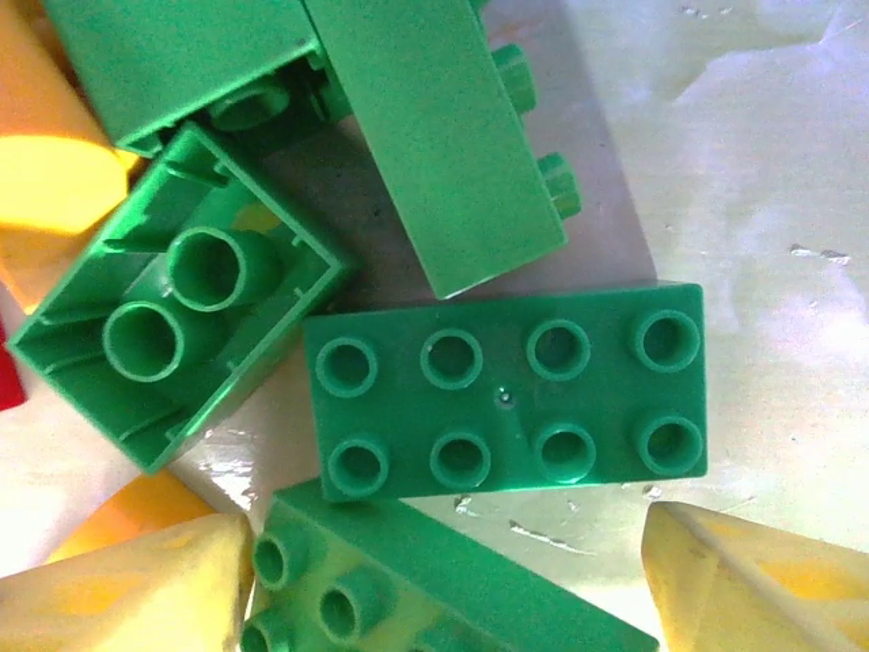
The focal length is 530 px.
To end up at the small green brick at pixel 197,319, should the green lego at pixel 526,393 be nudged left or right?
left
Can you tell me if the green lego at pixel 526,393 is too wide for a gripper that opens to 1.3 cm?
yes
